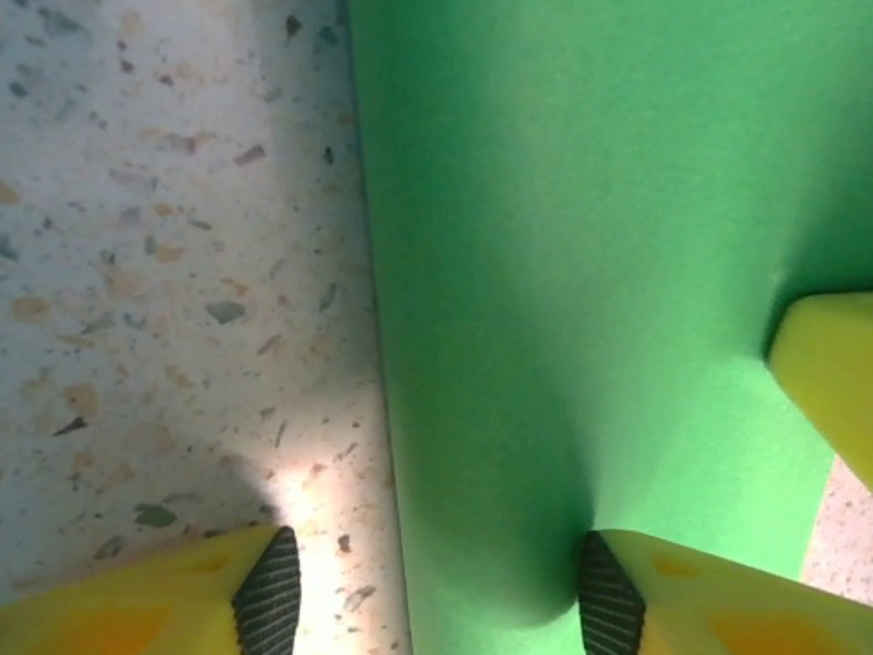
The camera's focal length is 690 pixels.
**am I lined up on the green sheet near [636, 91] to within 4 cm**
Nope.

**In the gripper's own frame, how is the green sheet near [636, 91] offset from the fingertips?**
Right by 2.2 cm / up by 5.9 cm / forward by 1.3 cm.

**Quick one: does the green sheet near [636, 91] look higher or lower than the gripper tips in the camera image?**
Higher.

